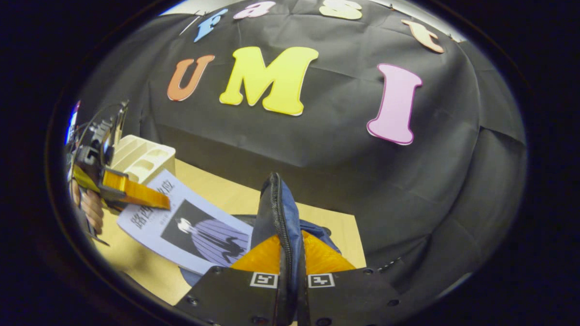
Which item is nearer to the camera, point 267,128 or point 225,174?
point 267,128

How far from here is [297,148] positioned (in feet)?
1.794

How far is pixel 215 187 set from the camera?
59.6cm

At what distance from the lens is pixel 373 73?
40.1cm

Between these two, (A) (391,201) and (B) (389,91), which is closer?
(B) (389,91)

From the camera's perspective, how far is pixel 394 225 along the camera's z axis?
1.649ft

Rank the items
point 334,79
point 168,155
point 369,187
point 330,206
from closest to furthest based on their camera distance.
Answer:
point 168,155, point 334,79, point 369,187, point 330,206

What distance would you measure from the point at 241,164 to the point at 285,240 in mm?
558

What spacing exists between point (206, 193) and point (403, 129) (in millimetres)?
746

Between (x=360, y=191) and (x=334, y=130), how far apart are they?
0.266m

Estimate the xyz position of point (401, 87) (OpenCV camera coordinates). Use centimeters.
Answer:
(35.9, -29.2, 36.9)

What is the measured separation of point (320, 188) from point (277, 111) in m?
0.354

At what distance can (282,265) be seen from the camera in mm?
78

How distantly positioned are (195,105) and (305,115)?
51.5cm

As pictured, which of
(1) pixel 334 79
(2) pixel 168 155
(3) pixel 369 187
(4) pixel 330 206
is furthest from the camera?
(4) pixel 330 206

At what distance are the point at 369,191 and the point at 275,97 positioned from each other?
513mm

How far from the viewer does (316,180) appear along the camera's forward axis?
568 mm

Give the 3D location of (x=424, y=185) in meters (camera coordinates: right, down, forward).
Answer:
(0.496, 0.080, 0.422)

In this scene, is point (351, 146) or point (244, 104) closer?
point (351, 146)

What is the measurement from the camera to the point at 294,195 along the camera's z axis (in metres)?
0.626

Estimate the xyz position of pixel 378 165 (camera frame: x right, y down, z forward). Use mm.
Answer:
(301, 3, 480)

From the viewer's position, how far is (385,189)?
0.496m

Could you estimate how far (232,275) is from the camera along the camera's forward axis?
0.057 m
